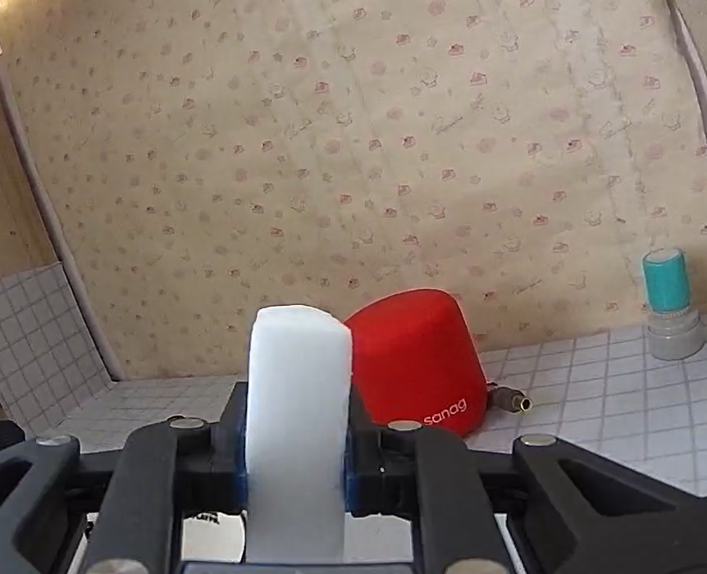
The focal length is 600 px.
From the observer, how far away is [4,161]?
55.3 centimetres

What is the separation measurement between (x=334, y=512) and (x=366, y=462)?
12 millimetres

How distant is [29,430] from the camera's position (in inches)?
21.16

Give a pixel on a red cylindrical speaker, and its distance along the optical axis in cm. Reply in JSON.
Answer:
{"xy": [418, 365], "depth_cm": 32.9}

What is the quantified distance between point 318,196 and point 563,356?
0.696 feet

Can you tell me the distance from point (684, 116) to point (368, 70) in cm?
21.1

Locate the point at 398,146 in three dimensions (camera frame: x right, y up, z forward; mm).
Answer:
(31, 96, 412)

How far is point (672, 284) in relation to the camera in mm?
329

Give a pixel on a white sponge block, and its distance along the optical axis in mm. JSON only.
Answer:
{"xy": [299, 422], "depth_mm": 99}

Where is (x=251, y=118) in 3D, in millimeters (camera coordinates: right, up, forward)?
(-76, 127, 444)

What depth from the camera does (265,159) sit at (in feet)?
1.50

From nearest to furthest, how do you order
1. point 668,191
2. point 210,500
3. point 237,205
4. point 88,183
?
point 210,500 < point 668,191 < point 237,205 < point 88,183

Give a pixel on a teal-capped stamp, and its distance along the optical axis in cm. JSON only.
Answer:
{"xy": [672, 312], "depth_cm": 33.5}

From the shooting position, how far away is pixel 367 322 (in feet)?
1.18

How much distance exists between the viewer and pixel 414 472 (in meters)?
0.09

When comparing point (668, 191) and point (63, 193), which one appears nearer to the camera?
point (668, 191)

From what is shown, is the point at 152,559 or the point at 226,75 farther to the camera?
the point at 226,75

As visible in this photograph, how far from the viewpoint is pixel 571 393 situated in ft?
1.17

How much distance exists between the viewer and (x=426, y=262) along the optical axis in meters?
0.44

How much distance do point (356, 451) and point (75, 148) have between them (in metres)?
0.53
